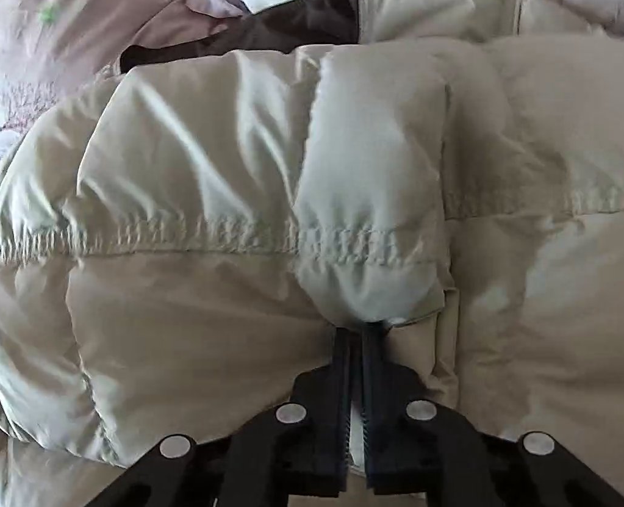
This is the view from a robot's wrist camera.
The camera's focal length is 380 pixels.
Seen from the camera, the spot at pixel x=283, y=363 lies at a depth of 4.5 inches.
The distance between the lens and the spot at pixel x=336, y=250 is 4.0 inches.
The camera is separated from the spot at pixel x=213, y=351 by 4.4 inches.
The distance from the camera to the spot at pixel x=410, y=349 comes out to 3.8 inches.
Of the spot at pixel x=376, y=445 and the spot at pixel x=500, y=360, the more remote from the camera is the spot at pixel x=500, y=360.
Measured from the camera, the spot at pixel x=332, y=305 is 4.3 inches away.
